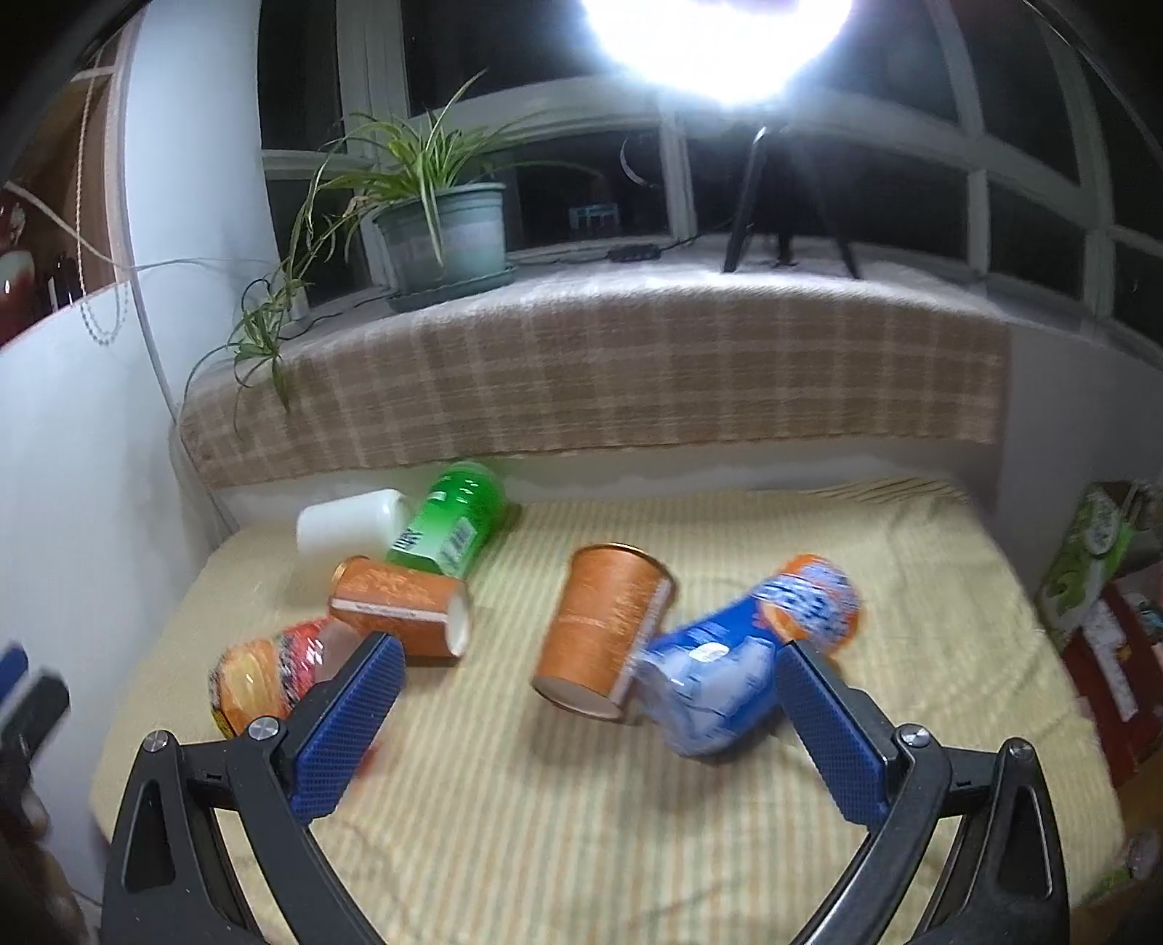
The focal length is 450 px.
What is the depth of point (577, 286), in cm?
33.4
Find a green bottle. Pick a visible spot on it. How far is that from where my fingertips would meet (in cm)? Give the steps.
Where the fingertips would meet: pixel (587, 628), depth: about 12.9 cm
Green bottle: pixel (455, 524), depth: about 32.5 cm
Ahead = object depth - fingertip depth = 32.5 - 12.9 = 19.6 cm
Right of the fingertips: about -9.7 cm
Down from the fingertips: about -2.2 cm
Straight-line distance = sqrt(ahead^2 + right^2 + down^2) = sqrt(19.6^2 + (-9.7)^2 + (-2.2)^2) = 22.0 cm
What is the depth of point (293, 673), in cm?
18.5
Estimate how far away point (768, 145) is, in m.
0.272
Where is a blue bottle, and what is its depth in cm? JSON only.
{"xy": [735, 666], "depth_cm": 18.5}
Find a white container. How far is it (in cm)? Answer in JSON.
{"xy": [349, 524], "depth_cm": 32.6}
